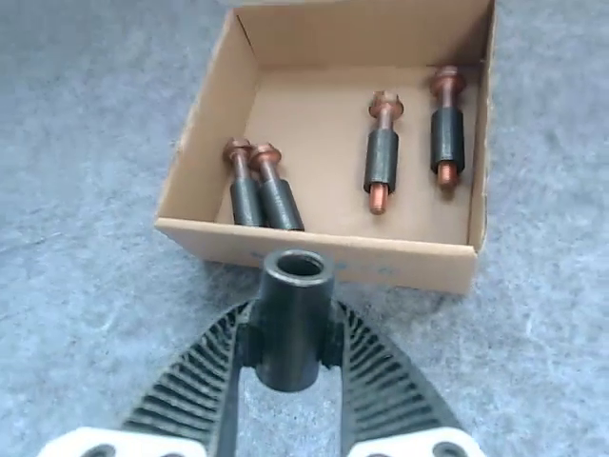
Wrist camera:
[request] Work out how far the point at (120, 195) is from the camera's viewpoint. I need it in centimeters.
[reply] 29.7 cm
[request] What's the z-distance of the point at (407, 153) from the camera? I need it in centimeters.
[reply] 25.6 cm
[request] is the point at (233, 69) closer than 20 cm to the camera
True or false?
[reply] False
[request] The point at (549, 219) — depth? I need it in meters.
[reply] 0.223 m
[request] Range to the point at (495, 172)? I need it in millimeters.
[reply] 240 mm
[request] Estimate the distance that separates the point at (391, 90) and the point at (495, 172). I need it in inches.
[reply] 3.4 in
